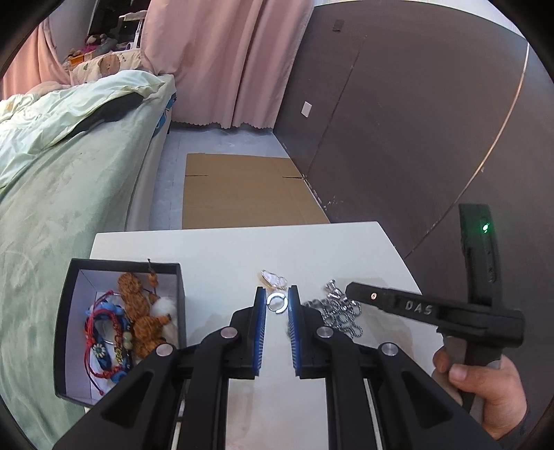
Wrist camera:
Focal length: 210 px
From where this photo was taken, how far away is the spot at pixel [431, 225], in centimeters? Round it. 55
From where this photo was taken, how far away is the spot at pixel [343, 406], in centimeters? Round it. 4
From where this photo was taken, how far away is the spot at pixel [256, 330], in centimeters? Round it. 8
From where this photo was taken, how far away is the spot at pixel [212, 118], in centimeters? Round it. 136
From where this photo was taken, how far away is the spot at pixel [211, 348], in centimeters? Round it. 7
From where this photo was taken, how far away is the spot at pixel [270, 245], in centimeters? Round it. 27
